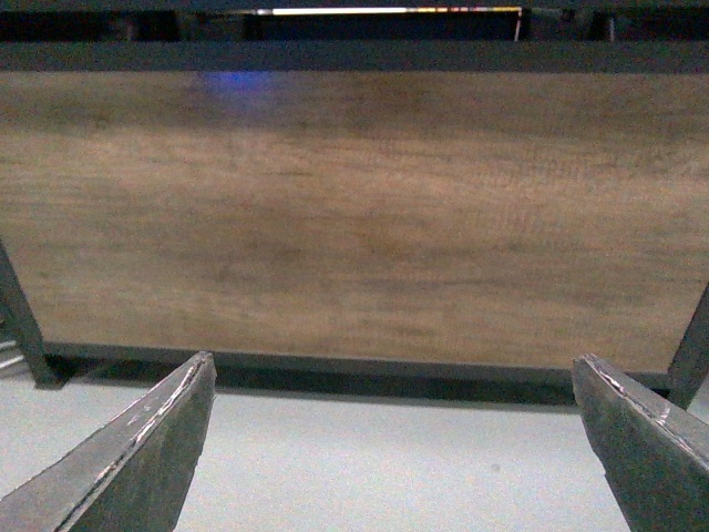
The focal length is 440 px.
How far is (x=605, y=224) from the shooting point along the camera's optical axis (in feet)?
1.713

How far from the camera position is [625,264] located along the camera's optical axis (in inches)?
21.53

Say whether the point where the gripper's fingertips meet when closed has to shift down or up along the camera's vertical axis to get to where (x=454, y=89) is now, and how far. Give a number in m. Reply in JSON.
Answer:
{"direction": "up", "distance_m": 0.214}

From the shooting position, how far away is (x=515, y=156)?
1.610 feet

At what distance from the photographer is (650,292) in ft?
1.850

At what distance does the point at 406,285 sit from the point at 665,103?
1.136 feet

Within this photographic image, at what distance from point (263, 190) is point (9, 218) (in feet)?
1.158

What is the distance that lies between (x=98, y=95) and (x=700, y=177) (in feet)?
2.229

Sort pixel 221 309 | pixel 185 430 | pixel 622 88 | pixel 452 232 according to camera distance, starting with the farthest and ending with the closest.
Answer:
pixel 221 309, pixel 452 232, pixel 622 88, pixel 185 430

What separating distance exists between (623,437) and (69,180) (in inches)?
24.92

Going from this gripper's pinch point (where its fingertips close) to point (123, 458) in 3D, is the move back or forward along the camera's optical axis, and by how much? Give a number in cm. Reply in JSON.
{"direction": "back", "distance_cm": 3.2}

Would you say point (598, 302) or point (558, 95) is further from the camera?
point (598, 302)

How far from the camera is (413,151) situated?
497 mm

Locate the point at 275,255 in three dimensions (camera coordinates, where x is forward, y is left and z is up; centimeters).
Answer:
(58.2, 10.4, 2.1)

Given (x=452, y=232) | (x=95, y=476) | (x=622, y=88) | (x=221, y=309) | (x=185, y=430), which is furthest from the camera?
(x=221, y=309)

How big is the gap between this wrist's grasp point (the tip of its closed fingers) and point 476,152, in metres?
0.441

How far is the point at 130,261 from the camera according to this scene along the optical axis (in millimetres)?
602

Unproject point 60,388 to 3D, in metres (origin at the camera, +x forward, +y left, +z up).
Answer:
(0.731, 0.492, -0.195)

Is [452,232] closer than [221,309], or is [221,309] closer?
[452,232]

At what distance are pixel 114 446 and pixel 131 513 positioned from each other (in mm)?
11

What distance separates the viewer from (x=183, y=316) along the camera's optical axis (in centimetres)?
64.7

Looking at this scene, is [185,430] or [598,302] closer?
[185,430]

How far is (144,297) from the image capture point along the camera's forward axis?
633mm

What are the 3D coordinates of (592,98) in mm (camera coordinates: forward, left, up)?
(454, -247, 180)

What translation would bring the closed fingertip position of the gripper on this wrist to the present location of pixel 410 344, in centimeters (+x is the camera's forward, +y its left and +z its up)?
(54.6, -7.4, -8.4)

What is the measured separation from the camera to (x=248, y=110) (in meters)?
0.490
